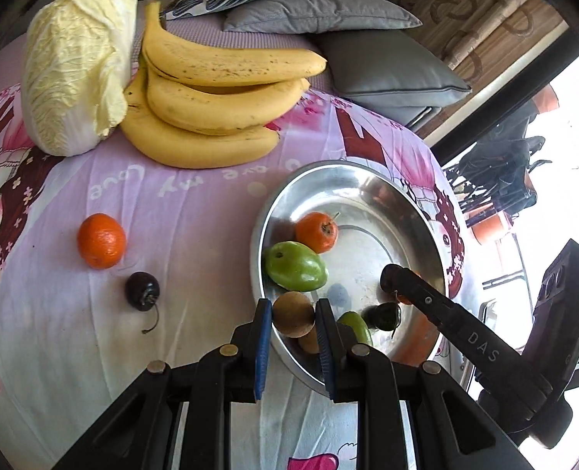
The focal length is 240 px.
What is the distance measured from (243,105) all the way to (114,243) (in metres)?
0.147

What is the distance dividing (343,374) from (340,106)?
389 mm

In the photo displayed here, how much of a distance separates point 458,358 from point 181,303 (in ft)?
1.115

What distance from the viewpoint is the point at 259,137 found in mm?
218

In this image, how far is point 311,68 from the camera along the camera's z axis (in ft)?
0.608

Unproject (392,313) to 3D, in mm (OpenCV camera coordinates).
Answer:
(97, 73, 198)

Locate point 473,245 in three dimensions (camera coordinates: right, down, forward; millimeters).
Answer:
(345, 14, 347)

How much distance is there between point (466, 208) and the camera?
86.5 centimetres

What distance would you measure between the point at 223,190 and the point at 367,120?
0.975 feet

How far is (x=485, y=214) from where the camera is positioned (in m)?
0.763

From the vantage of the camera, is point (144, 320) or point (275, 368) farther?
point (275, 368)

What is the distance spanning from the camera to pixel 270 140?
230mm

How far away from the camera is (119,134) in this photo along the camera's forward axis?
17.6cm

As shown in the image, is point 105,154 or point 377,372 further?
point 105,154

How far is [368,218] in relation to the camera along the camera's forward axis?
0.842 feet

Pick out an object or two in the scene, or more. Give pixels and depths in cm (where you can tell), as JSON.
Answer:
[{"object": "pink printed cloth", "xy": [176, 211], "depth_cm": 17.7}, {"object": "steel bowl", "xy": [330, 165], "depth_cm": 22.0}, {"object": "napa cabbage", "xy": [76, 65]}, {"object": "tangerine", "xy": [101, 240], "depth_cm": 11.8}, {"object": "small round brown fruit", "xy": [293, 314], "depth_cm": 11.4}]

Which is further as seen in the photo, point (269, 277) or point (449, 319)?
point (269, 277)

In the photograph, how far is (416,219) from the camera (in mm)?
255
